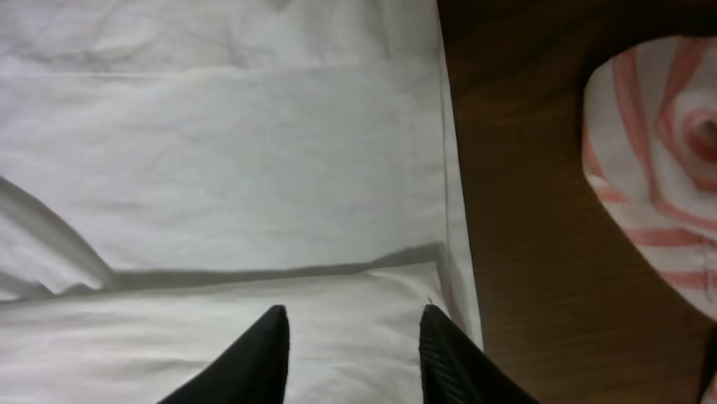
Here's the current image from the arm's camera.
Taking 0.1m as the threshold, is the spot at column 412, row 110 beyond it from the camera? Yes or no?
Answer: yes
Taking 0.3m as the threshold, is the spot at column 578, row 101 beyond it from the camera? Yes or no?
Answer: no
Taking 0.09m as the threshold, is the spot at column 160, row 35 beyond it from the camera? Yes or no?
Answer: yes
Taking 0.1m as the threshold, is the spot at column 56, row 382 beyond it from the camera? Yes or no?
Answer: yes
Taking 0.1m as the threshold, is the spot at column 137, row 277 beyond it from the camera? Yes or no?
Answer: yes
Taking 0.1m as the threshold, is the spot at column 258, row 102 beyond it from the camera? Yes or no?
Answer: yes
